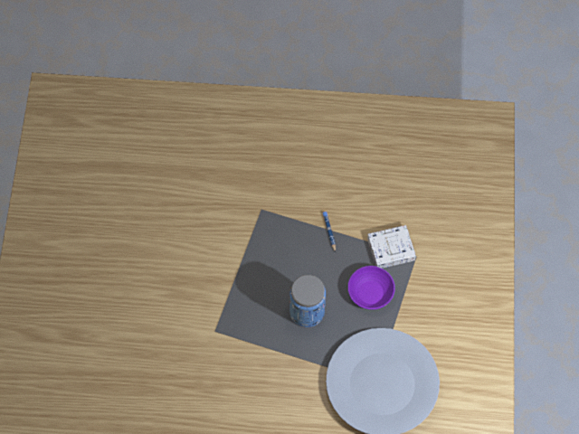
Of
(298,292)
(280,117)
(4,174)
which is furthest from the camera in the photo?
(4,174)

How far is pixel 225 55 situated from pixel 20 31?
24.40 inches

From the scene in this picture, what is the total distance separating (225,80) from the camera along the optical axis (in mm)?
4216

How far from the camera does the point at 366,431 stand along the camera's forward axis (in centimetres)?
311.4

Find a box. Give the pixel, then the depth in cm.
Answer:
[391,247], 329.9 cm

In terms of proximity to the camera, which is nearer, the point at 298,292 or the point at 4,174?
the point at 298,292

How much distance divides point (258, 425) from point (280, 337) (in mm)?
209

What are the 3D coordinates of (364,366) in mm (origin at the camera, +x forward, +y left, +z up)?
(3199, -166, -333)

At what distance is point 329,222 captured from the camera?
334.9 cm

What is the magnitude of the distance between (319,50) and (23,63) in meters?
0.877

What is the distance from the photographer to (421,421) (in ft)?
10.250

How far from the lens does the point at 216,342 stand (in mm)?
3228

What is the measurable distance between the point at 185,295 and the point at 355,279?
0.389 meters

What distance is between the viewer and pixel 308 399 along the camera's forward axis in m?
3.171

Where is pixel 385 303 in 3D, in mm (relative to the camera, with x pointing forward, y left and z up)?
(3243, -217, -195)

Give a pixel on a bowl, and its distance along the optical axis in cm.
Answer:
(371, 287), 328.0 cm

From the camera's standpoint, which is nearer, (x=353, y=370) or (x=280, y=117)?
(x=353, y=370)

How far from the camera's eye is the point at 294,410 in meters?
3.161

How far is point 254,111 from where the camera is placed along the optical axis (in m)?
3.484
